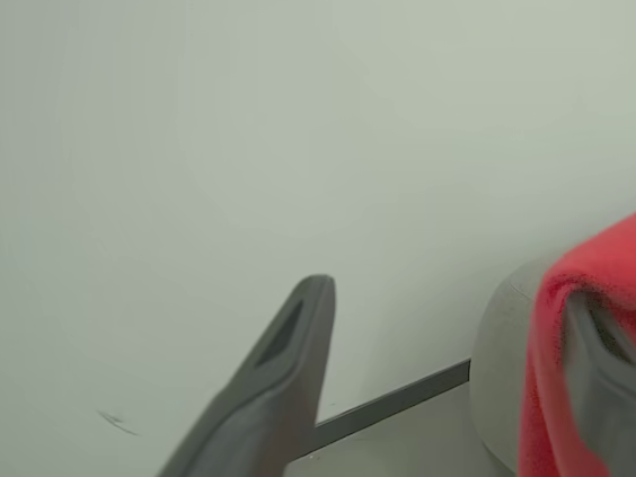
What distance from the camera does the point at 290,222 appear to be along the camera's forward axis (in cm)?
75.4

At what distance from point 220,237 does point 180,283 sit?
72 mm

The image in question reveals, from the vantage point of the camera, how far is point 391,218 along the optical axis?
0.81 metres

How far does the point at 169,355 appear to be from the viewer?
757mm

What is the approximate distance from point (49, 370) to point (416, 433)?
1.681ft

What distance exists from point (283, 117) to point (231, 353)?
0.32 m

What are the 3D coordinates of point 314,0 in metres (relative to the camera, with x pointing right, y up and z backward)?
(-0.005, 0.285, -0.667)

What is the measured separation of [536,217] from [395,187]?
0.29 metres

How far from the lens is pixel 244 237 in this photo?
741mm

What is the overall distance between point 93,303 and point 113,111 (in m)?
0.22

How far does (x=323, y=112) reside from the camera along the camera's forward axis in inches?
28.28

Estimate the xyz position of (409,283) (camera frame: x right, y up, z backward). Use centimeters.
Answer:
(14.2, -7.2, -85.7)

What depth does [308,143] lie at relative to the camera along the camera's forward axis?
28.62 inches

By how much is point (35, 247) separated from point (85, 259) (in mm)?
49

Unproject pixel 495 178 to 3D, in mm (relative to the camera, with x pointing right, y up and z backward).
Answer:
(281, 95, -851)

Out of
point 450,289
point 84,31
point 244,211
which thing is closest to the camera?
point 84,31

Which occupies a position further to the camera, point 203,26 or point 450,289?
point 450,289

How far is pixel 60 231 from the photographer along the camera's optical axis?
0.67 meters

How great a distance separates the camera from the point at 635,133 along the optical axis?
36.51 inches

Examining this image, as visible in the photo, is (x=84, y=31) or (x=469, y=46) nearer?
(x=84, y=31)

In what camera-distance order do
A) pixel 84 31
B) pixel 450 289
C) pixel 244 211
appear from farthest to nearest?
pixel 450 289 > pixel 244 211 > pixel 84 31

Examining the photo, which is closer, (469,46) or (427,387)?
(469,46)

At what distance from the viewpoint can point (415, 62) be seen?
2.418ft
